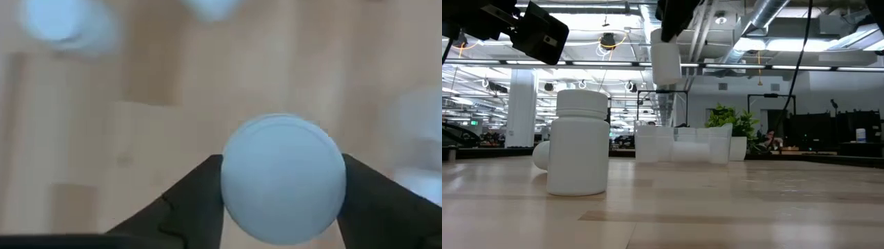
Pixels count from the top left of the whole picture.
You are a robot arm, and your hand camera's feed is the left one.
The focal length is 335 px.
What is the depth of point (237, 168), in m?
0.092
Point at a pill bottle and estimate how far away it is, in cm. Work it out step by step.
Position in the image: (283, 178)
Endpoints: (283, 114), (283, 245)
Size in pixels = 245 - 114 = 131 px
Real size: about 3.5 cm
Distance = focal length * real size / size in pixels = 335 * 3.5 / 131 = 9.0 cm
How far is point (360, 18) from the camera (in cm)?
28.1
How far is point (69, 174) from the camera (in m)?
0.267
